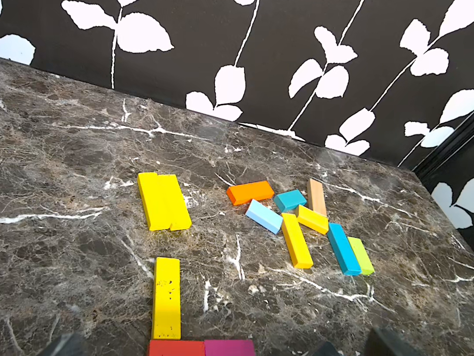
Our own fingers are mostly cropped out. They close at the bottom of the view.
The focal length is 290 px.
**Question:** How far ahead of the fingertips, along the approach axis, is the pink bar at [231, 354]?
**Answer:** 143 mm.

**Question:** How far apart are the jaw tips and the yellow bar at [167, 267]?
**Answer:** 281 mm.

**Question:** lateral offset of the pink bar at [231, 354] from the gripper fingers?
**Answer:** 13 mm right.

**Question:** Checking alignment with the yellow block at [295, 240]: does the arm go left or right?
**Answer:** Right.

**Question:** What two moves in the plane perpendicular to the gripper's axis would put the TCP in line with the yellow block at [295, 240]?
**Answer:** 123 mm right / 213 mm down.

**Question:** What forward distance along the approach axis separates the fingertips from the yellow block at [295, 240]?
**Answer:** 320 mm.

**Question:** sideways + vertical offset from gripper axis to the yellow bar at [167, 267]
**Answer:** 64 mm left / 169 mm down.

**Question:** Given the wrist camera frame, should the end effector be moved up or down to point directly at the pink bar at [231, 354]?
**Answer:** Down.

